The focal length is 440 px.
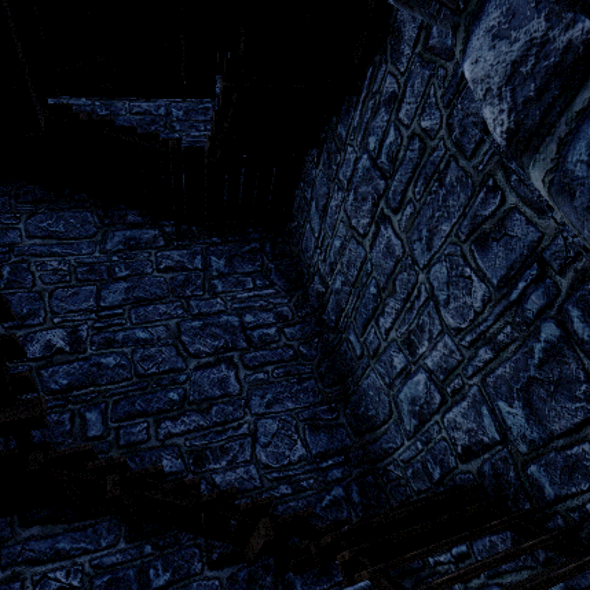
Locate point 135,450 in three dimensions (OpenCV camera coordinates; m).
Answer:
(-2.30, 2.26, 6.32)

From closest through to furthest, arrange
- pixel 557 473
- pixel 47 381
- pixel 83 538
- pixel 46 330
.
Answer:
1. pixel 557 473
2. pixel 83 538
3. pixel 47 381
4. pixel 46 330

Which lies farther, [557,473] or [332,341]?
[332,341]

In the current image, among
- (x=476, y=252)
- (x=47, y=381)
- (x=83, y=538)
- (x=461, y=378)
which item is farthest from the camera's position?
(x=47, y=381)

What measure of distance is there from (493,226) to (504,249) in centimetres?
24

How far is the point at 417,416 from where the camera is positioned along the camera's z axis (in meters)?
5.43

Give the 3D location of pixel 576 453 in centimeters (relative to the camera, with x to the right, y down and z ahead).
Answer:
(221, 124, 329)

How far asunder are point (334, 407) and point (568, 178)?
20.4 ft

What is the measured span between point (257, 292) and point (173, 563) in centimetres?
466

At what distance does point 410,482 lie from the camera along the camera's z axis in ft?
19.0

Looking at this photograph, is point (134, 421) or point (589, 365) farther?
point (134, 421)

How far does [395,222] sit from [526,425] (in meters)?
2.75

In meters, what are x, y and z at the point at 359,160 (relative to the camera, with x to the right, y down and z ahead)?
(0.89, -1.82, 6.08)

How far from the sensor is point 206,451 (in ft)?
21.2

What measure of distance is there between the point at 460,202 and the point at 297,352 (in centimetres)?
431

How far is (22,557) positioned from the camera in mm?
5328

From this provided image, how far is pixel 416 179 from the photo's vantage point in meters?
4.90

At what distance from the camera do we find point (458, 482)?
4.77 metres

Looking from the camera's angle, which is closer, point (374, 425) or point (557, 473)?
point (557, 473)

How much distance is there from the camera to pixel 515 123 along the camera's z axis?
1.61 meters

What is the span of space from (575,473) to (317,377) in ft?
15.1

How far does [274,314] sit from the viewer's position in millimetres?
8233

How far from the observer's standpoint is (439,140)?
446 centimetres
